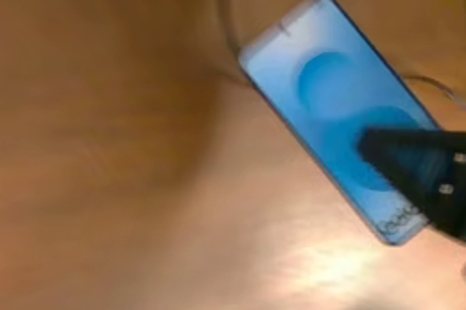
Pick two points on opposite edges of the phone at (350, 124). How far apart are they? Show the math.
Physical size ≈ 7.5 cm
Endpoints: (313, 155), (402, 82)
Size in the image = √((402 - 313)² + (155 - 82)²) = 115 px
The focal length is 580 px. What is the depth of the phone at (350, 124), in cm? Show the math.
Depth = focal length · physical size / size in the image = 580 · 7.5 / 115 = 37.8 cm
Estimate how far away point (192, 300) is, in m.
0.460
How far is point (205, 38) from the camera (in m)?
0.445
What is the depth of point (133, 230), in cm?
42.5
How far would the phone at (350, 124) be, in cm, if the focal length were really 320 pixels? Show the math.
Depth = focal length · physical size / size in the image = 320 · 7.5 / 115 = 20.9 cm
